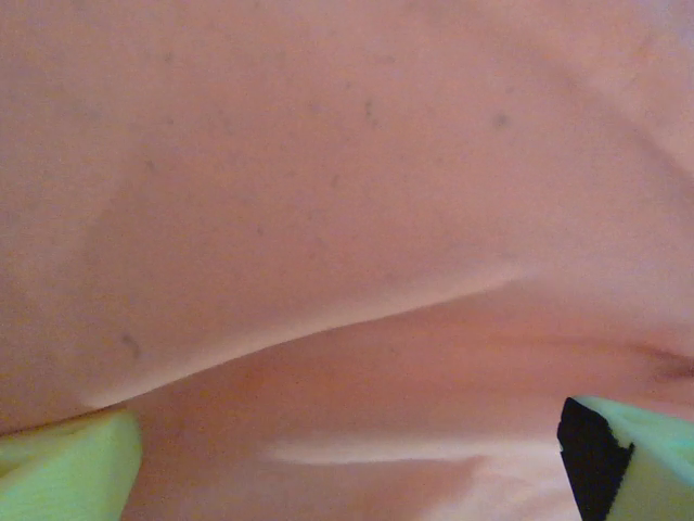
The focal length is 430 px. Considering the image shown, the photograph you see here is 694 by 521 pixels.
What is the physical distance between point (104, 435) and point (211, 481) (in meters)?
0.03

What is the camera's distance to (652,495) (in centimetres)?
6.7

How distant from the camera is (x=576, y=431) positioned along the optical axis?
87mm

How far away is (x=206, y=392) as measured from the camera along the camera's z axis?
104 millimetres

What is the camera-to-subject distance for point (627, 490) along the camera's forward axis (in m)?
0.07

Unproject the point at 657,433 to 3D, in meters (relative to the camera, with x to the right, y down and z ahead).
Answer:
(0.054, 0.029, 0.072)

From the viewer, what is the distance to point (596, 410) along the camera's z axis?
0.268ft

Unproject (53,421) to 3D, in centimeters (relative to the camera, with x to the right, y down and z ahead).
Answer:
(-5.9, 3.3, 8.6)

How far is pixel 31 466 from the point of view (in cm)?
6.7

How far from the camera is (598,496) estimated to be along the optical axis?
81 mm

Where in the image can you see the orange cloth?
(325,217)

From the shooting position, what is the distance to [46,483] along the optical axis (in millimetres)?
67
